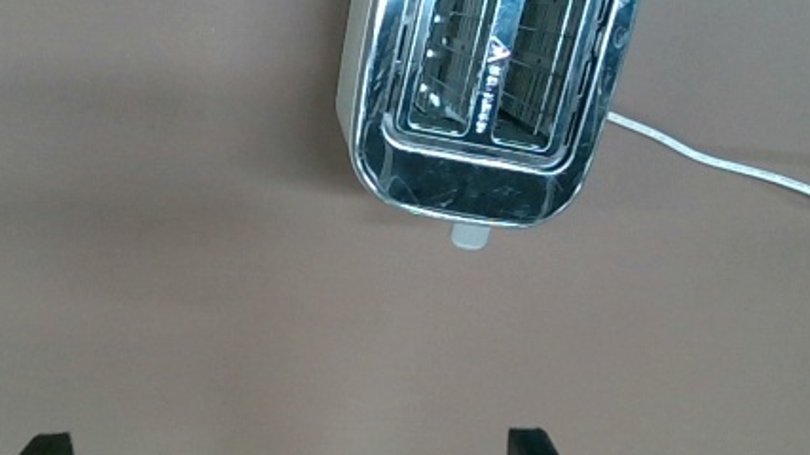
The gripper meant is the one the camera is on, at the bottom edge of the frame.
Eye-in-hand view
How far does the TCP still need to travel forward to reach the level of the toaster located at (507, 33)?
28.2 cm.
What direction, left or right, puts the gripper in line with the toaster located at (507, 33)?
Right.
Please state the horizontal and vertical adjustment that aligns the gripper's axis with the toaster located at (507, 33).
Right by 11.2 cm, then up by 11.3 cm.
